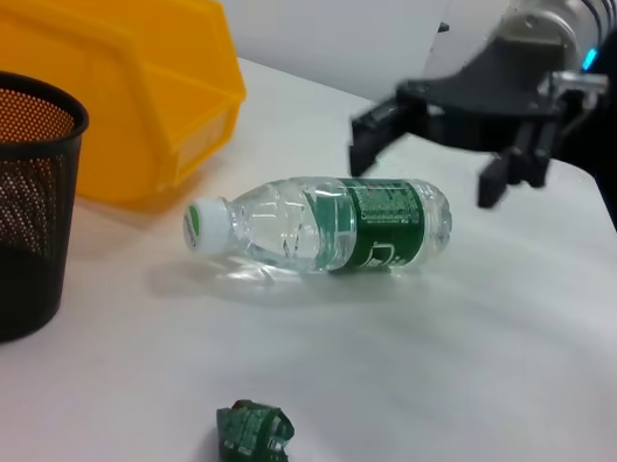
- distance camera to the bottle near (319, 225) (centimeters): 42.3
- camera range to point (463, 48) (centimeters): 245.9
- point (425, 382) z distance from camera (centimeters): 39.4
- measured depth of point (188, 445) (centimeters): 31.0
